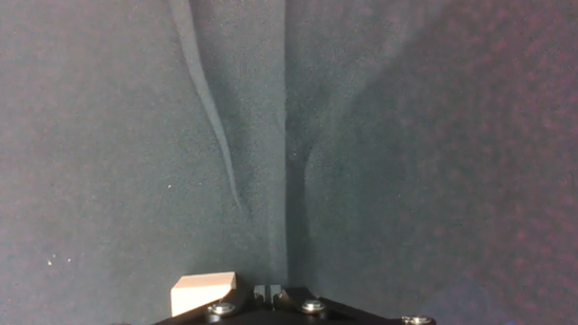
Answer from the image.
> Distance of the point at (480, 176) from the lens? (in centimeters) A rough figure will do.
Approximately 27 cm.
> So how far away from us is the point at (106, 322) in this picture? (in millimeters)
Roughly 260 mm.
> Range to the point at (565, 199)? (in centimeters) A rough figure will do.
The point at (565, 199) sits about 27 cm away.
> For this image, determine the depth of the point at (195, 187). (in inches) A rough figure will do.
I'd say 10 in.
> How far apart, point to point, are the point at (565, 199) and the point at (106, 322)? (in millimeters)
It comes to 262 mm.
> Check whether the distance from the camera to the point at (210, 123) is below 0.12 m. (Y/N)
N
